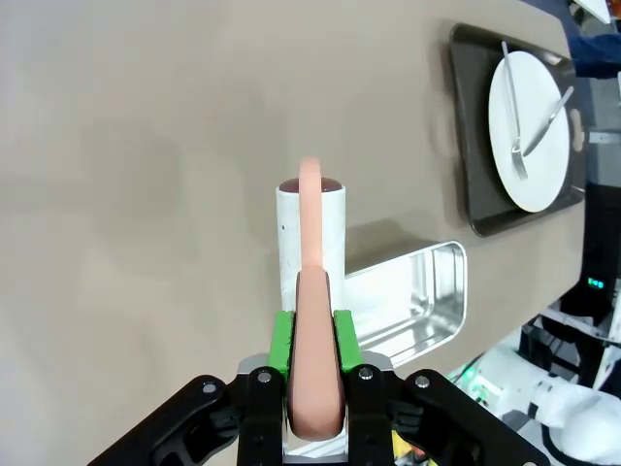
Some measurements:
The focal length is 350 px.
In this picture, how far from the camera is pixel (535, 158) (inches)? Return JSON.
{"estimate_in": 19.1}
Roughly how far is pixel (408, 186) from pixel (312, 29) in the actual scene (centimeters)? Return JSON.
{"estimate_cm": 21.0}
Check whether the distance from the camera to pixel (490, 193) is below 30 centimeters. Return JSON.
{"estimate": false}
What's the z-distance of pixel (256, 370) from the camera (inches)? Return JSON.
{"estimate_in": 4.3}
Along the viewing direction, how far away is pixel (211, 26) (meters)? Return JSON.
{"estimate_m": 0.285}
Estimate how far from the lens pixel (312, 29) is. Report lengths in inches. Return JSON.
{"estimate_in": 12.8}
